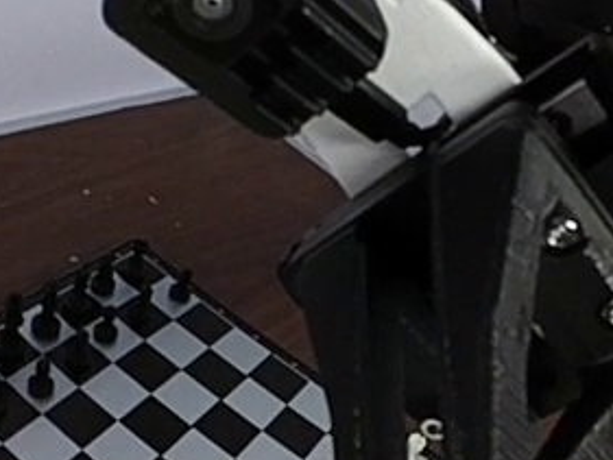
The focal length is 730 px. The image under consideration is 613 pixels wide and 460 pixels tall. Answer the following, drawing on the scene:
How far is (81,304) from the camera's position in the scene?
46.2 cm

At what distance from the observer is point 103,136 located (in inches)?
26.59

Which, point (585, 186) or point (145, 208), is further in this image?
point (145, 208)

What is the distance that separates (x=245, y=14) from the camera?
12.9 cm

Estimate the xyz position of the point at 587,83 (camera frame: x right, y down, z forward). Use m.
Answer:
(0.058, -0.031, 0.143)

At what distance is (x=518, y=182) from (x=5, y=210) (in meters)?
0.498

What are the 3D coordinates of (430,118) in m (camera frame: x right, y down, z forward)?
(0.027, -0.025, 0.160)

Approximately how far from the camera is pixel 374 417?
12.1cm

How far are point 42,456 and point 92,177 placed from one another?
0.296 meters

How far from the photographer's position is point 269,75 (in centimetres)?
13.8

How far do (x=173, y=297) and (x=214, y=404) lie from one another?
95mm

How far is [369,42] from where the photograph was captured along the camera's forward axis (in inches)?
5.28

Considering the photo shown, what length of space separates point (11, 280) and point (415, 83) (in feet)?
1.345

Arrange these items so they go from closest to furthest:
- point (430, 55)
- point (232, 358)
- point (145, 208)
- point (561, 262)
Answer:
point (561, 262), point (430, 55), point (232, 358), point (145, 208)

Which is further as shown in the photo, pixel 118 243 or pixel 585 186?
pixel 118 243

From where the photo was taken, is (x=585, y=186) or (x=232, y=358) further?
(x=232, y=358)

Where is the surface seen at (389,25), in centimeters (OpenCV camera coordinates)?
(1.7, -4.3, 15.0)

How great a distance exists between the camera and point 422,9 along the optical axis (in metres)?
0.148

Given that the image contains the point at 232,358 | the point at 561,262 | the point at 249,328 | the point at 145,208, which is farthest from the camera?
the point at 145,208

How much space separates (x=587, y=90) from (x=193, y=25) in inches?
3.18

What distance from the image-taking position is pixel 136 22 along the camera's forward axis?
5.16 inches

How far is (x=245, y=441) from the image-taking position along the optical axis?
0.434 meters

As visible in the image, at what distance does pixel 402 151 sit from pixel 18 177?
488mm
